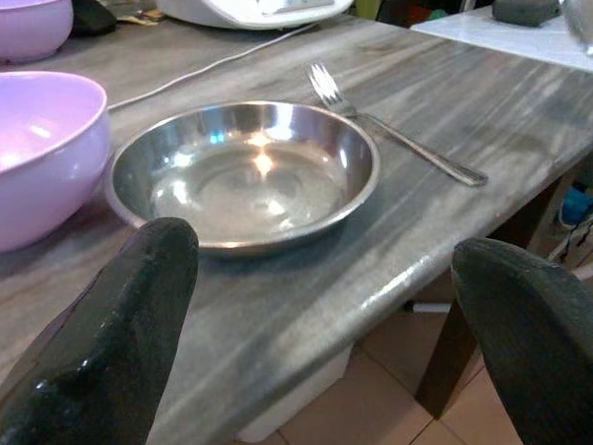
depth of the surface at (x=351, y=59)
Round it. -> 19 inches.
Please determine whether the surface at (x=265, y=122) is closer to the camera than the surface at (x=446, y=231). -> No.
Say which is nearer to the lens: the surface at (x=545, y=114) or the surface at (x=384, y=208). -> The surface at (x=384, y=208).
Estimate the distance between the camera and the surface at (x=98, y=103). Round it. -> 10 inches.
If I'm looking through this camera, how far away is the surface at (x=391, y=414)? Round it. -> 33 inches.
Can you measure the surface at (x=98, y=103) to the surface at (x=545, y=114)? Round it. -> 14 inches.
